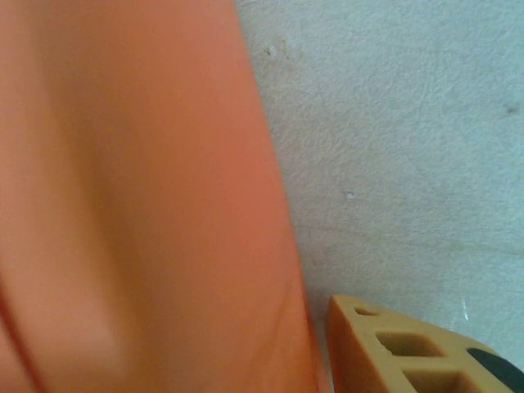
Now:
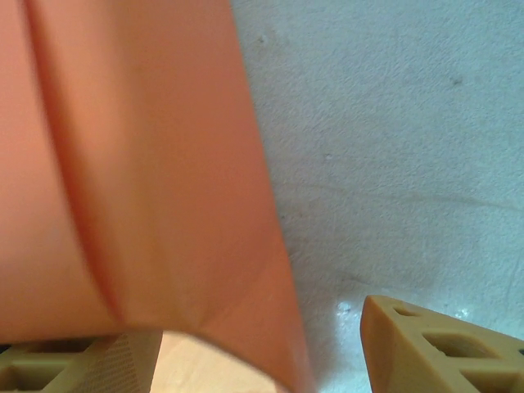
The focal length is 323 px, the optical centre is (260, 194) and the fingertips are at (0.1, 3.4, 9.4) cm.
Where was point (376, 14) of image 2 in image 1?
[412, 23]
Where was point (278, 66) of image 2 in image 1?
[289, 84]
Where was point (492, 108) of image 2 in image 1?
out of view
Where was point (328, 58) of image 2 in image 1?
[352, 76]
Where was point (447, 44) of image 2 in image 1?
[502, 63]
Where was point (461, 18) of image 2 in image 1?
[520, 31]
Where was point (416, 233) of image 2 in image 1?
[454, 288]
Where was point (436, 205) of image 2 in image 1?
[480, 255]
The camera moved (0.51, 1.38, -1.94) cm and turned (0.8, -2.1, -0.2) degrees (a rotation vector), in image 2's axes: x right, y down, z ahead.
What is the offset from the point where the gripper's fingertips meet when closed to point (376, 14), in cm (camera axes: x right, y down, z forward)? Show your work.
Same point in image 1: (412, 23)
Lens distortion: small
With the camera's turn undone = (412, 23) rotated by (-0.8, 2.1, 0.2) degrees = (426, 26)
Shift in x = 426 - 376 = 50 px
Pixels from centre = 426 - 260 = 166 px
Depth = (focal length * move right - pixels from centre * move ahead) / shift = (323 * 0.51 - 166 * (-1.94)) / 50 = (164.73 - (-322.04)) / 50 = 486.77 / 50 = 9.7 cm
Right of the camera = (x - centre x) * depth / focal length = (376 - 260) * 9.7 / 323 = 3.5 cm
Down from the camera = (y - centre y) * depth / focal length = (14 - 194) * 9.7 / 323 = -5.4 cm
Offset = (right, down, depth) - fingertips = (3.5, -5.4, 9.7) - (0.1, 3.4, 9.4) = (3.4, -8.8, 0.3) cm
Between the fingers? no
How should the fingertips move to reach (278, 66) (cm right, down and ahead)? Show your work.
Same point in image 1: (289, 84)
Lens distortion: small
With the camera's turn undone = (289, 84) rotated by (-0.8, 2.1, 0.2) degrees = (301, 89)
Shift in x = 301 - 278 = 23 px
Pixels from centre = 301 - 260 = 41 px
Depth = (focal length * move right - pixels from centre * move ahead) / shift = (323 * 0.51 - 41 * (-1.94)) / 23 = (164.73 - (-79.54)) / 23 = 244.27 / 23 = 10.6 cm
Right of the camera = (x - centre x) * depth / focal length = (278 - 260) * 10.6 / 323 = 0.6 cm
Down from the camera = (y - centre y) * depth / focal length = (66 - 194) * 10.6 / 323 = -4.2 cm
Offset = (right, down, depth) - fingertips = (0.6, -4.2, 10.6) - (0.1, 3.4, 9.4) = (0.5, -7.6, 1.2) cm
Between the fingers? no
